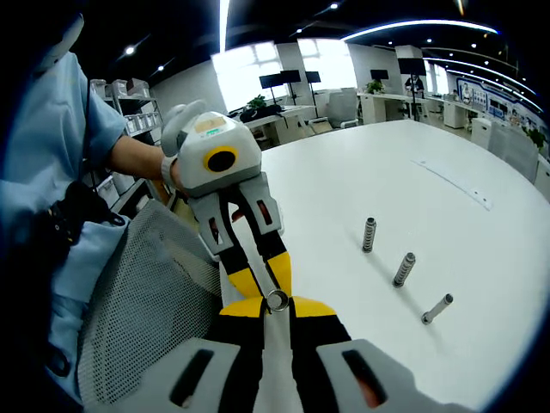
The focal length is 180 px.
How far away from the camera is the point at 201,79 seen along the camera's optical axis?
10.386 ft

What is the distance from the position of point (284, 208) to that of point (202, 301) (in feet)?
0.82

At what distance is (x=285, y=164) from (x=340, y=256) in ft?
1.31

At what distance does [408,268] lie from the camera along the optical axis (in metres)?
0.17

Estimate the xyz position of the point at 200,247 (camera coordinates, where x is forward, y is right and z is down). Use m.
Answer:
(0.332, -0.155, 0.069)

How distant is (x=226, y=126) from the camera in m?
0.12

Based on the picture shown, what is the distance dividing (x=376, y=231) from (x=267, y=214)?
208mm

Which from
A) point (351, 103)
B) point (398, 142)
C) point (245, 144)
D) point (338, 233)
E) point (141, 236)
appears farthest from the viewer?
point (351, 103)

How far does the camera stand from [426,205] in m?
0.28

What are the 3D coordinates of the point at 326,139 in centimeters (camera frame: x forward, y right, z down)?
(70.6, 20.5, -30.8)

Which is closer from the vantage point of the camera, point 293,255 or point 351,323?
point 351,323

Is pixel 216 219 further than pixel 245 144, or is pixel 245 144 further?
pixel 216 219

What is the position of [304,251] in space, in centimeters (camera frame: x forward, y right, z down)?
(28.6, 4.2, 6.3)

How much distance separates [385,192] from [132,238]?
48.6 centimetres

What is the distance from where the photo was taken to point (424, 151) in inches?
18.19

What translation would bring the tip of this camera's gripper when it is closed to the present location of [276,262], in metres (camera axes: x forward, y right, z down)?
(0.032, -0.006, -0.017)

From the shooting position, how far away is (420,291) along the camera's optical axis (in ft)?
0.56

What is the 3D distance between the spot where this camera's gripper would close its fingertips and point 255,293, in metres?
0.03

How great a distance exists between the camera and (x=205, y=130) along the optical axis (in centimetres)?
12.1

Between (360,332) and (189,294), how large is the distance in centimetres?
26.0

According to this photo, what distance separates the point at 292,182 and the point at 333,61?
205.40 inches

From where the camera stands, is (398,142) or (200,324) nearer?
(200,324)

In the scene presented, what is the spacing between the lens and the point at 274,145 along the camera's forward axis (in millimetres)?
3077

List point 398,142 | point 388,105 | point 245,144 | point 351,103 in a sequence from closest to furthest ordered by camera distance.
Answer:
point 245,144
point 398,142
point 351,103
point 388,105

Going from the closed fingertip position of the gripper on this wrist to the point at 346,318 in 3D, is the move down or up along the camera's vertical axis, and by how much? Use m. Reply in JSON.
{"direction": "down", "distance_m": 0.068}

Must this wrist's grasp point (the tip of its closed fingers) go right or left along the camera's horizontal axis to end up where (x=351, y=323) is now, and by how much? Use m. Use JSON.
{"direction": "right", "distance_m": 0.083}

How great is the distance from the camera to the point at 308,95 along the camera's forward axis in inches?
153.94
